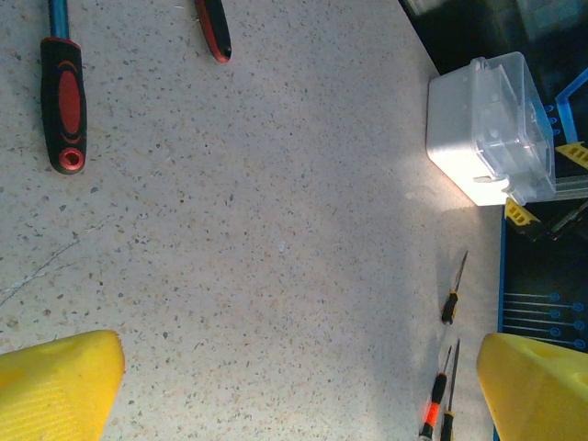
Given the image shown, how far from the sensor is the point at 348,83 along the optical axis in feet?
1.30

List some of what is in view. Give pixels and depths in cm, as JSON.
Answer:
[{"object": "case", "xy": [491, 129], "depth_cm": 48.6}, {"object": "red-and-black screwdriver", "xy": [63, 105], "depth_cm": 17.5}]

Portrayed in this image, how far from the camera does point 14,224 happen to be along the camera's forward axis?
171mm

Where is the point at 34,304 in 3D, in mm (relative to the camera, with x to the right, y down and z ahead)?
(-128, 42, 174)

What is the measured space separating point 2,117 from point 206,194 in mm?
117

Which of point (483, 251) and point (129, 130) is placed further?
point (483, 251)

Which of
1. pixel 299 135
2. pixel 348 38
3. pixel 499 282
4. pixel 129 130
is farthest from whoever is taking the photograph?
pixel 499 282

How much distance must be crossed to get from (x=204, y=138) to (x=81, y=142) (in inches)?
3.46

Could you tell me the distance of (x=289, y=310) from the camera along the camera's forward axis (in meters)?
0.30

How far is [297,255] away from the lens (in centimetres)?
31.4

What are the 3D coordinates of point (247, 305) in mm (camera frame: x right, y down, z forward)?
(-35, 64, 269)

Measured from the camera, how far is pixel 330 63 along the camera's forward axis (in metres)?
0.37

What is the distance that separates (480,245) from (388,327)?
389mm

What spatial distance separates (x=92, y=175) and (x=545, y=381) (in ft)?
0.70

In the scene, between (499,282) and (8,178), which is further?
(499,282)

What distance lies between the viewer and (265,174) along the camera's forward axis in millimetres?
293

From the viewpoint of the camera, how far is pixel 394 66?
0.48m

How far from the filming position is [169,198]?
23.0cm
